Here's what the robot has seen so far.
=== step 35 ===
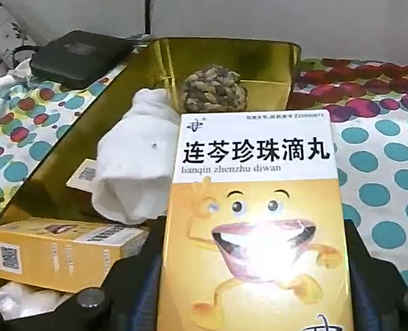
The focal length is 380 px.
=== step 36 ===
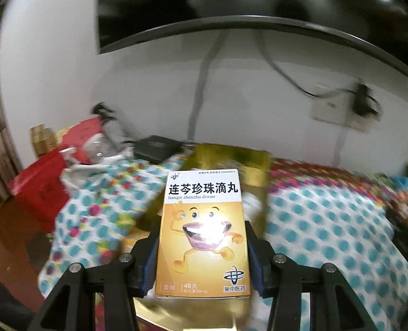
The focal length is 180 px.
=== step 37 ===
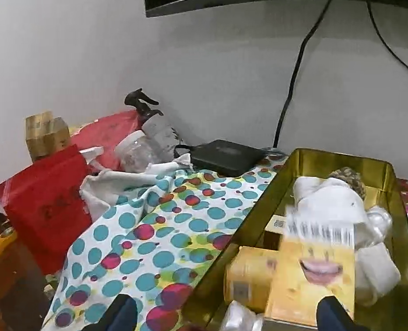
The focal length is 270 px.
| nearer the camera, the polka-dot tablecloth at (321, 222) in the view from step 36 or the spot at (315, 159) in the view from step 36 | The polka-dot tablecloth at (321, 222) in the view from step 36. |
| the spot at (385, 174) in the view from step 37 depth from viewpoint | 13.2 inches. |
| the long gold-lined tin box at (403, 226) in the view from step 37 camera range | 8.1 inches. |
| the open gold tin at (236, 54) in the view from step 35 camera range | 14.4 inches. |
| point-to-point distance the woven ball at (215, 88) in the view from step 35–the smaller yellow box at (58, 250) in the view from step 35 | 7.0 inches. |
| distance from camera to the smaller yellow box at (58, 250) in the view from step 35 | 7.1 inches. |
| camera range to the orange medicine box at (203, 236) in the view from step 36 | 3.8 inches. |
